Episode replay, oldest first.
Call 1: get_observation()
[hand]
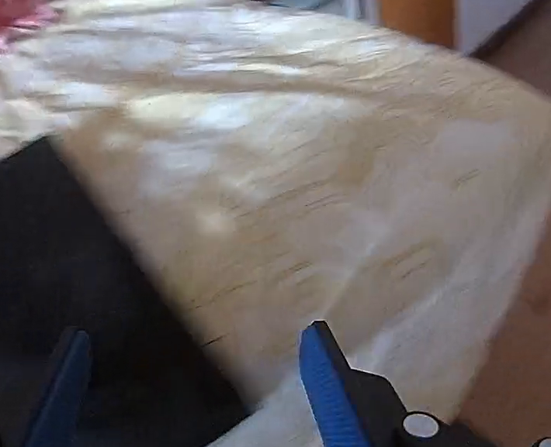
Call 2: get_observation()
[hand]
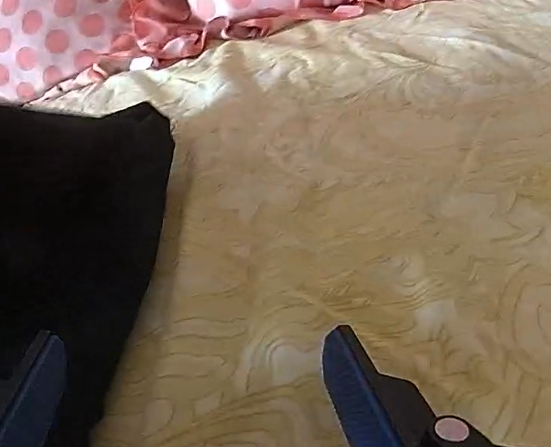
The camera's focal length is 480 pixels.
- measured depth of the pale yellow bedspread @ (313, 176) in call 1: 18.0 cm
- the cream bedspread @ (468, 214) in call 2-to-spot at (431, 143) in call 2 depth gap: 4.4 cm
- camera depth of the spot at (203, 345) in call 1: 13.6 cm
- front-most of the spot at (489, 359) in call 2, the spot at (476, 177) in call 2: The spot at (489, 359) in call 2
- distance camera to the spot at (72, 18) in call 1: 38.9 cm
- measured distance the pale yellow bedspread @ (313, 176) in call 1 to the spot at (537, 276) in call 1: 97.0 cm
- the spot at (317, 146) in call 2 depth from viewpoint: 24.3 cm
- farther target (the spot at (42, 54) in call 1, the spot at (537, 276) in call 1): The spot at (537, 276) in call 1
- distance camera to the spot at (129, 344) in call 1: 13.6 cm
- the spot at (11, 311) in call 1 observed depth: 14.6 cm
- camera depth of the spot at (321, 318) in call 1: 13.9 cm
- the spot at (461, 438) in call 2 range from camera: 7.6 cm
